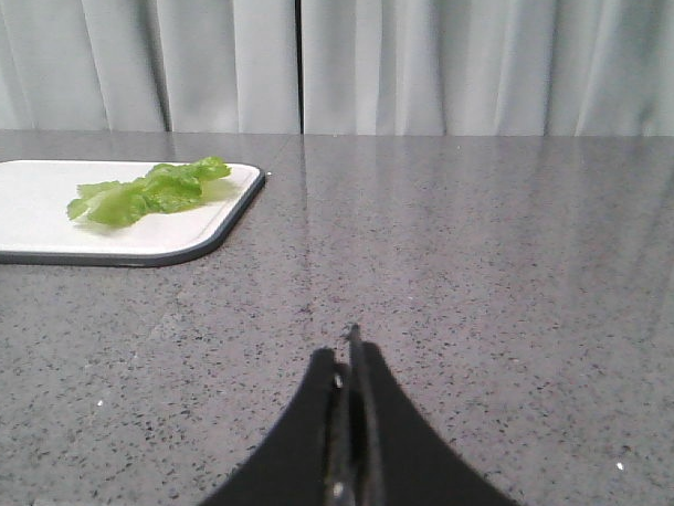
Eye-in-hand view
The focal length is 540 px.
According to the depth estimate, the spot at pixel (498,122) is 73.1 cm from the camera.
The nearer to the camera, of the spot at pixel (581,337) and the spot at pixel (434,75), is the spot at pixel (581,337).
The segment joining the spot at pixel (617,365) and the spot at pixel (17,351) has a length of 31.2 cm.
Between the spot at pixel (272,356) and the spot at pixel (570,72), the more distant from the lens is the spot at pixel (570,72).
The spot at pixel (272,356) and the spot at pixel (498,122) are 55.9 cm apart.
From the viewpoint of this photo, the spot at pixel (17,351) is 29.3 cm away.
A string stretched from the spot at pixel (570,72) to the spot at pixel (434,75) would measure 17.5 cm.
